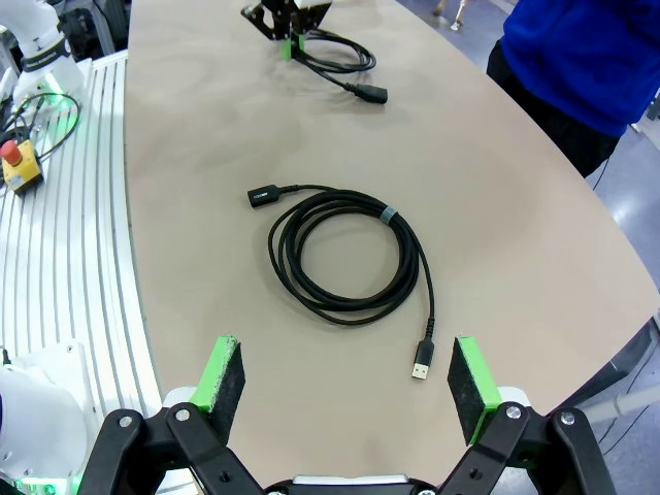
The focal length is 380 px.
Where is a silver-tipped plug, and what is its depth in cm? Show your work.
Location: (424, 356)
Endpoints: (418, 379), (428, 336)
Size in pixels = sqrt((428 - 418)^2 + (379 - 336)^2) = 44 px
Actual size ≈ 3.9 cm
Depth = focal length * actual size / size in pixels = 380 * 3.9 / 44 = 33.7 cm
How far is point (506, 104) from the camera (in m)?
0.54
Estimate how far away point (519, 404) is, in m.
0.09
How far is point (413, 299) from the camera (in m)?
0.35
